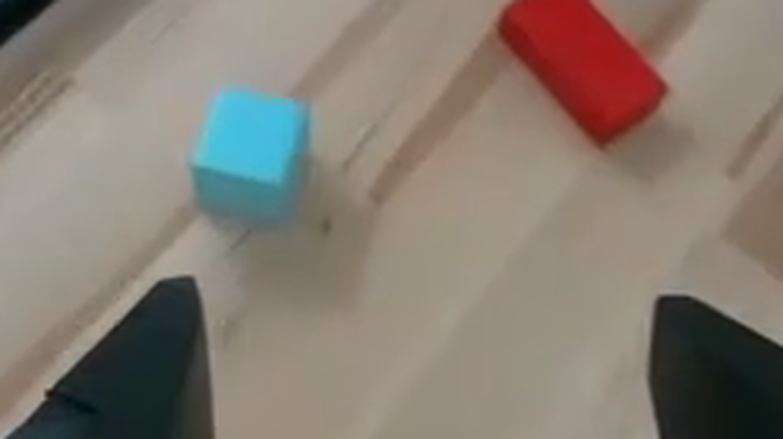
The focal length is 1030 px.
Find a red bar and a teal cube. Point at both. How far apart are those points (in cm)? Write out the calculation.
Red bar: pixel (582, 58), depth ≈ 36.0 cm
Teal cube: pixel (254, 153), depth ≈ 31.1 cm
Gap across the image ≈ 11.2 cm
Depth gap = 36.0 - 31.1 = 4.9 cm
Straight-line distance = √(gap across the image² + depth gap²) = √(11.2² + 4.9²) = 12.2 cm
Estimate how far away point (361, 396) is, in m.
0.310
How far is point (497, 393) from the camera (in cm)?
31.5
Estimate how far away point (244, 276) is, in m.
0.322
